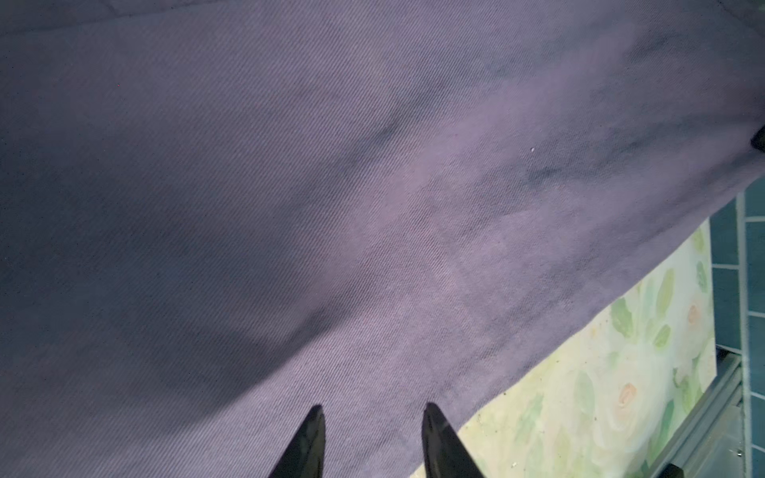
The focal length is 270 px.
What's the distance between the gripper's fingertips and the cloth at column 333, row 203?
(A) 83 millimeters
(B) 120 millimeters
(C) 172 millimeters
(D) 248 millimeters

(A)

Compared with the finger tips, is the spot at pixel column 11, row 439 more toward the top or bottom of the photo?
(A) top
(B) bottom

(B)

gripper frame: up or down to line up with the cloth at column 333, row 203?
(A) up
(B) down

(A)

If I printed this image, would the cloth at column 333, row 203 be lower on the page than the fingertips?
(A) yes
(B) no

(B)

